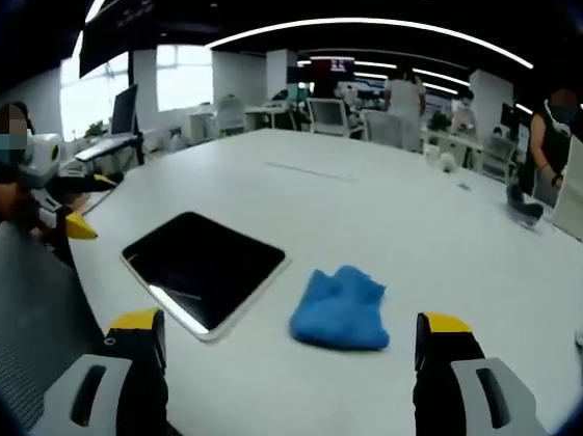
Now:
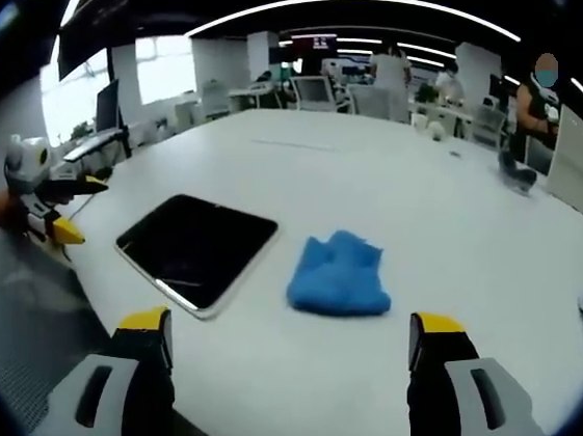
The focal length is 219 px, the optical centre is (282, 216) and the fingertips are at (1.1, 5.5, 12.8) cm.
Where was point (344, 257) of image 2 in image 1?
[348, 293]
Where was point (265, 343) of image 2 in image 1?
[265, 370]
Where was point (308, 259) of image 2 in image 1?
[312, 291]
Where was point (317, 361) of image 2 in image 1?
[315, 392]
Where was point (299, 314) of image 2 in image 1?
[301, 345]
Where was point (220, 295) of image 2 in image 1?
[224, 319]
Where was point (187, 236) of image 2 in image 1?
[194, 255]
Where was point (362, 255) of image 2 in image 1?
[365, 292]
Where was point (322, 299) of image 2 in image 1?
[324, 333]
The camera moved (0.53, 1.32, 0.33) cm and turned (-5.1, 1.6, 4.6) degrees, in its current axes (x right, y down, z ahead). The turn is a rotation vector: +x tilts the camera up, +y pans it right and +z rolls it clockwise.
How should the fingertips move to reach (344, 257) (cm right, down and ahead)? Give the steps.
Same point in image 1: (348, 293)
Lens distortion: small
Without the rotation = (348, 293) rotated by (5.1, -1.6, -4.6) degrees = (345, 266)
Shift in y = 266 - 257 = 9 px, too small to triangulate
Estimated depth ≈ 21.9 cm
Right of the camera ≈ 6.4 cm
Down from the camera ≈ 4.3 cm
From the fingertips = (right, down, depth) - fingertips = (6.4, 4.3, 21.9) - (1.1, 5.5, 12.8) = (5.3, -1.2, 9.1) cm
Between the fingers? no
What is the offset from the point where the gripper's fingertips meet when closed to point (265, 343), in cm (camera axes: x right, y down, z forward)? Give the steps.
Same point in image 1: (265, 370)
Lens distortion: too large to triangulate
Estimated depth ≈ 16.7 cm
Right of the camera ≈ -1.5 cm
Down from the camera ≈ 11.0 cm
From the fingertips = (right, down, depth) - fingertips = (-1.5, 11.0, 16.7) - (1.1, 5.5, 12.8) = (-2.6, 5.5, 3.9) cm
Between the fingers? no
